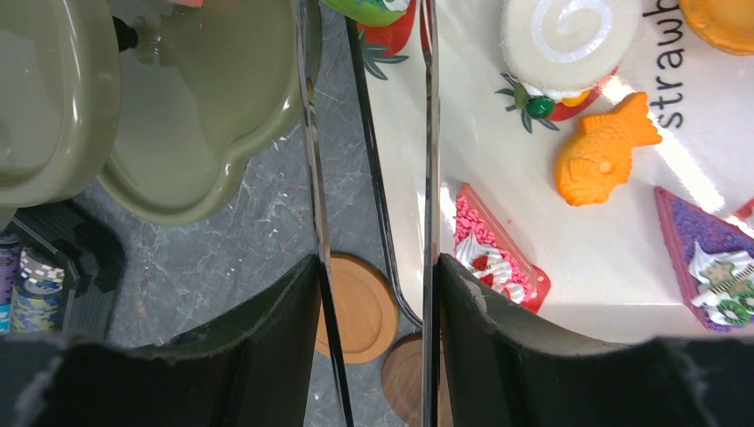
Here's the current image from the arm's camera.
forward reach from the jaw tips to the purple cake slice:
1.1 inches
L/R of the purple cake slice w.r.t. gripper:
right
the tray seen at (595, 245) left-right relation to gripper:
right
